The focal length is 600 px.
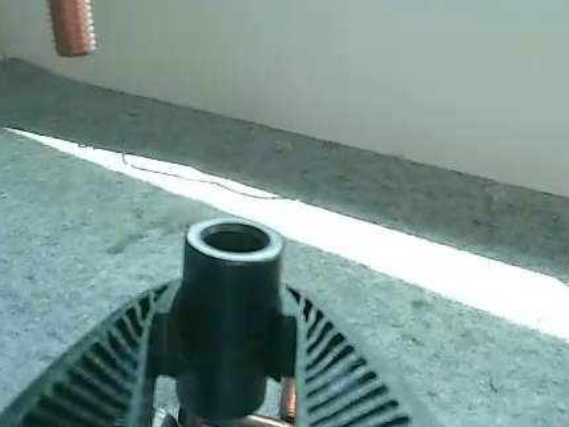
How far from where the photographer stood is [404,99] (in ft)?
1.603

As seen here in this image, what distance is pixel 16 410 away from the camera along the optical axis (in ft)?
0.274

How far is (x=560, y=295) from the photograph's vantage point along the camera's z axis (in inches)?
14.05

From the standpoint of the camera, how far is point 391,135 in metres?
0.509

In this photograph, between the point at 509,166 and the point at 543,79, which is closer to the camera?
the point at 543,79

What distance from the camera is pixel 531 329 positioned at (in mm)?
332

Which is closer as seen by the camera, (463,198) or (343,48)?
(463,198)

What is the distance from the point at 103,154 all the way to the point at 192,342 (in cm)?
42.4

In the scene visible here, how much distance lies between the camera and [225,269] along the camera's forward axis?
10.5cm

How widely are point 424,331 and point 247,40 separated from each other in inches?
12.77

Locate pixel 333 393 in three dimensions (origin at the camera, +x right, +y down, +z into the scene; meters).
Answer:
(0.007, 0.027, 0.093)

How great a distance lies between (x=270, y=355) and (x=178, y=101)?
0.529 metres

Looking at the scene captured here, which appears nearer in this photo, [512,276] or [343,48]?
[512,276]

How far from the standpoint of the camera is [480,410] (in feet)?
0.932

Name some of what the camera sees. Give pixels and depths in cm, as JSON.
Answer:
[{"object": "sleeve", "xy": [231, 307], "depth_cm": 10.8}]

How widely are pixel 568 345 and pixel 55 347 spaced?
266 mm

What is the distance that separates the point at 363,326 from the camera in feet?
1.082

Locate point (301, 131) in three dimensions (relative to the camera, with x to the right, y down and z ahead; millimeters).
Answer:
(15, -76, 553)
